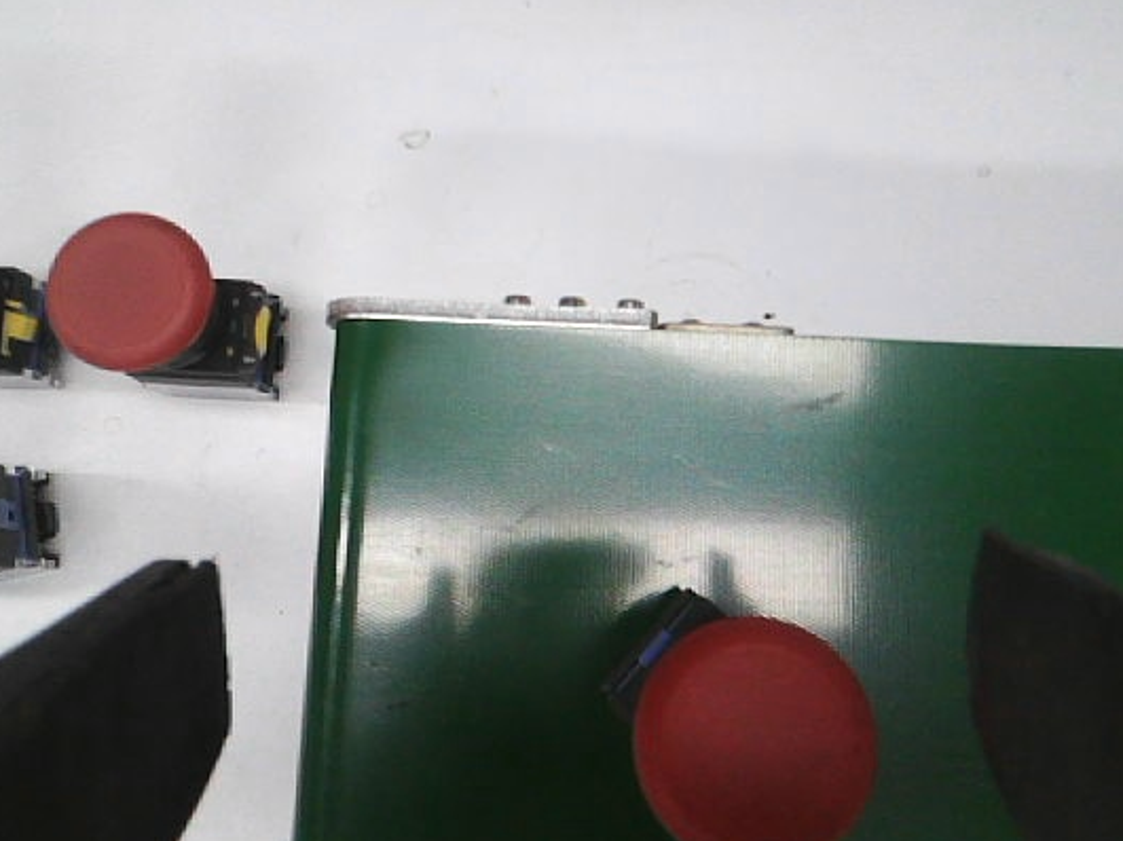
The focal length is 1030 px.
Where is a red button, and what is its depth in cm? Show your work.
Position in the image: (756, 725)
Opposite edges: (635, 744), (876, 744)
Span in the image = 876 - 635 = 241 px
True span ~ 3.8 cm
Distance = focal length * true span / span in the image = 1030 * 3.8 / 241 = 16.2 cm
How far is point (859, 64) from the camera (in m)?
0.34
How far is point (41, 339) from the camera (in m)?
0.30
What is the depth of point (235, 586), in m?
0.31
